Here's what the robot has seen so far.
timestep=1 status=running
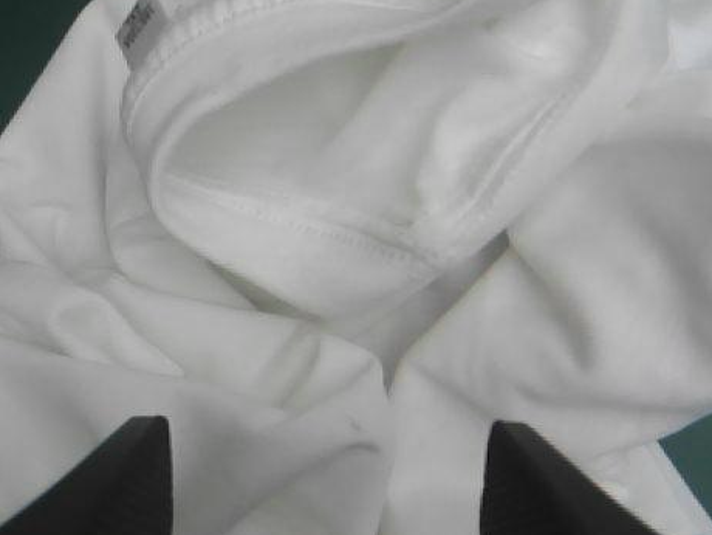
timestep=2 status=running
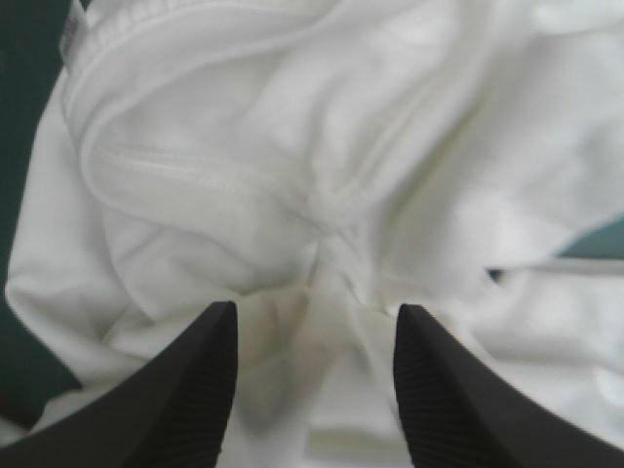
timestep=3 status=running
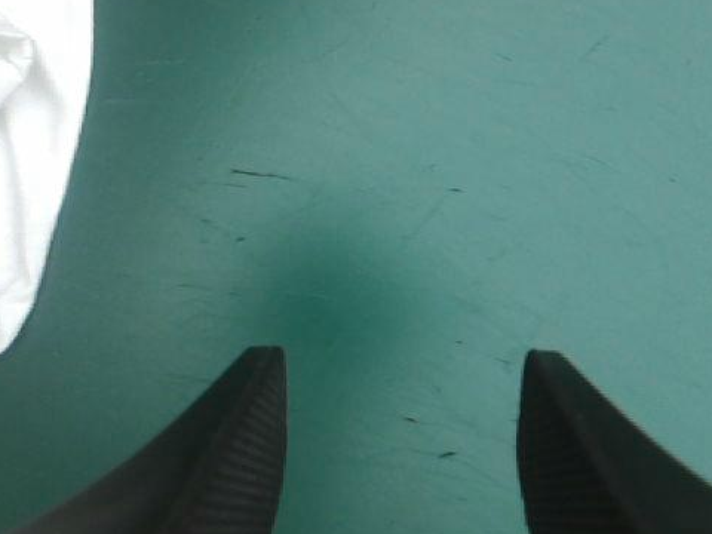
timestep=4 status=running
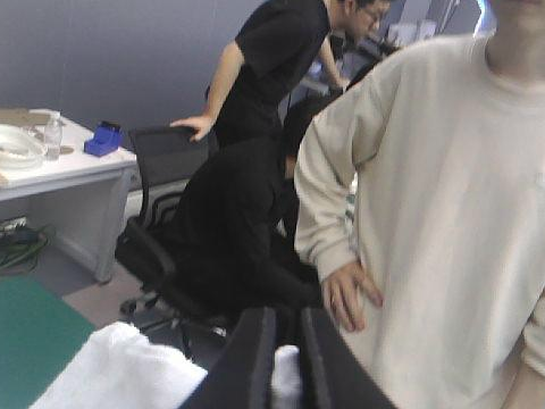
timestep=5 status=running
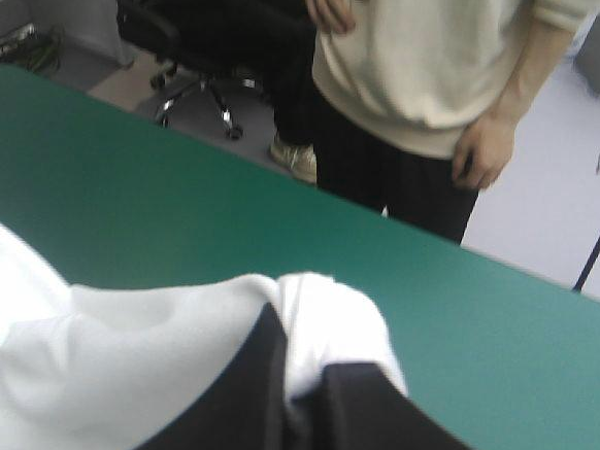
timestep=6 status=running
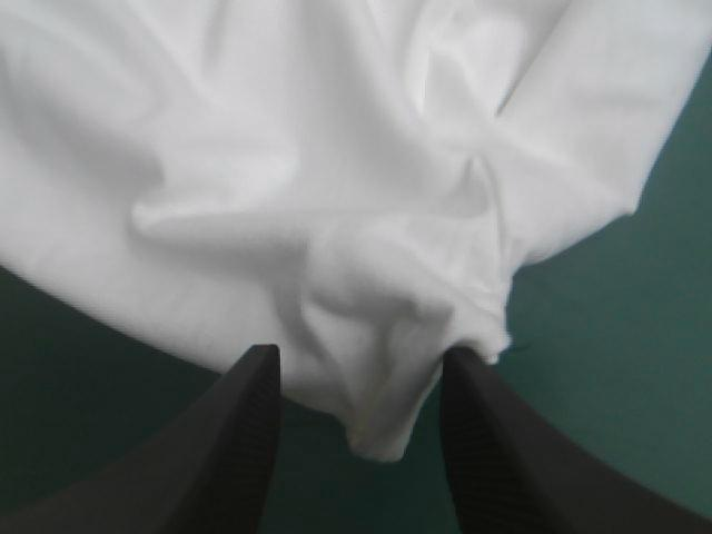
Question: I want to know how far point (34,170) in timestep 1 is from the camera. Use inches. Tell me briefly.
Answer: Estimated at 8.5 in.

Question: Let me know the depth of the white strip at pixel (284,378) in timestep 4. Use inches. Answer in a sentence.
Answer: I'd estimate 3.9 in.

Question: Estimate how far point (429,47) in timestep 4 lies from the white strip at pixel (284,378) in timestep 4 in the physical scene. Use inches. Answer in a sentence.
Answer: The distance is about 36.4 in.

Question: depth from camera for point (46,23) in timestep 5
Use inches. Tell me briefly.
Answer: About 99.4 in from the camera.

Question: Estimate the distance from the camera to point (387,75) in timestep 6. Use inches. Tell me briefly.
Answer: 7.0 in.

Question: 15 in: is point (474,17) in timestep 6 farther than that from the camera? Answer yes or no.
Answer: No.

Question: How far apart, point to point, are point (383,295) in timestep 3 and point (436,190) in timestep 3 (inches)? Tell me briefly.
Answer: Straight line: 1.8 in.

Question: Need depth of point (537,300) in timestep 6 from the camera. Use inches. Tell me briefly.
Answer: Somewhere near 7.4 in.

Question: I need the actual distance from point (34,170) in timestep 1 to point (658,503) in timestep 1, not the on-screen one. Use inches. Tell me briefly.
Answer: Roughly 7.3 in.

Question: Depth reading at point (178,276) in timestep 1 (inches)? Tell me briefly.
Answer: Looks like 7.8 in.

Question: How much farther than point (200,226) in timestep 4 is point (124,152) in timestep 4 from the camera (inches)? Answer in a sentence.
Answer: My estimate is 27.1 in.

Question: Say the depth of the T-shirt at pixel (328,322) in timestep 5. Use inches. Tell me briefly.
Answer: 4.2 in, roughly.

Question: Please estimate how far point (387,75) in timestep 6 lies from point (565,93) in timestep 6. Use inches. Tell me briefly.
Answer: Roughly 2.2 in.

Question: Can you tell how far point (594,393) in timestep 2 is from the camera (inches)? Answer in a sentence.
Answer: Point (594,393) in timestep 2 sits about 6.0 in away.

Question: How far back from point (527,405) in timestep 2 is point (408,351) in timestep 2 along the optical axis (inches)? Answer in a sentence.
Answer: Point (408,351) in timestep 2 is farther by 1.2 in.

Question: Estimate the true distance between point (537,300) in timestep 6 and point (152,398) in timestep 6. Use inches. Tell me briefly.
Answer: Just about 5.4 in.

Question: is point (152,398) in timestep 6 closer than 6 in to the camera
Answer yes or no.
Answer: No.

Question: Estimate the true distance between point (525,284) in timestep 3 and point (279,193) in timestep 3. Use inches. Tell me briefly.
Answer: roughly 3.9 in

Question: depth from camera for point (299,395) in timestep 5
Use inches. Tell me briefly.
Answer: Roughly 3.7 in from the viewpoint.

